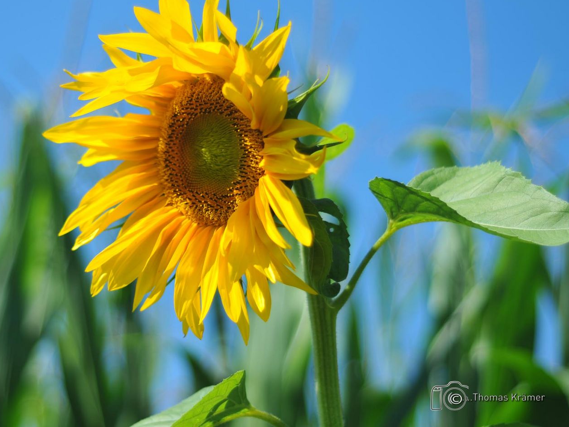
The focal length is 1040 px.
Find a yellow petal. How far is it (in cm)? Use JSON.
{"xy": [210, 272], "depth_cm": 53.7}
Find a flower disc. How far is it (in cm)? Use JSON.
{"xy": [207, 153], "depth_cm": 56.5}
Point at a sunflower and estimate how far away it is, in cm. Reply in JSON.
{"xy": [192, 163], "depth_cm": 57.5}
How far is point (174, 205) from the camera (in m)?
0.583
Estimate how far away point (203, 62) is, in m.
0.517
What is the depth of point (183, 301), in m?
0.539
